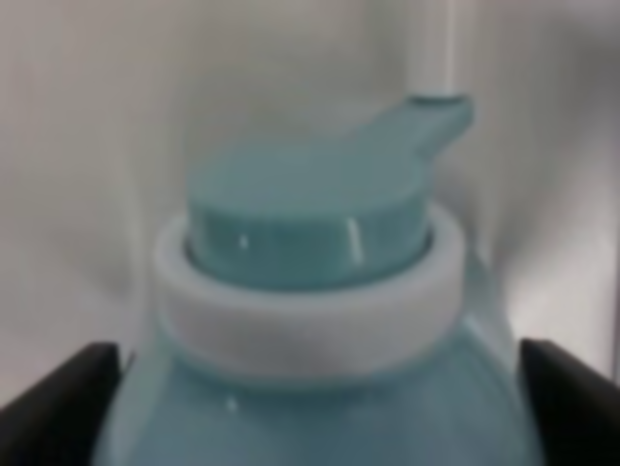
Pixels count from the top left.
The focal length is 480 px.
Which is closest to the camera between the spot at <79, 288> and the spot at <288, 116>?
the spot at <288, 116>
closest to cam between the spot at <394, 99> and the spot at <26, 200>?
the spot at <394, 99>
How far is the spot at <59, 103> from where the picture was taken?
13.1 centimetres
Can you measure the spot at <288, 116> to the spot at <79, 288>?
8.5 centimetres
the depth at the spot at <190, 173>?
13.4 centimetres
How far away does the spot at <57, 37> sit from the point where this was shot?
12.5 centimetres
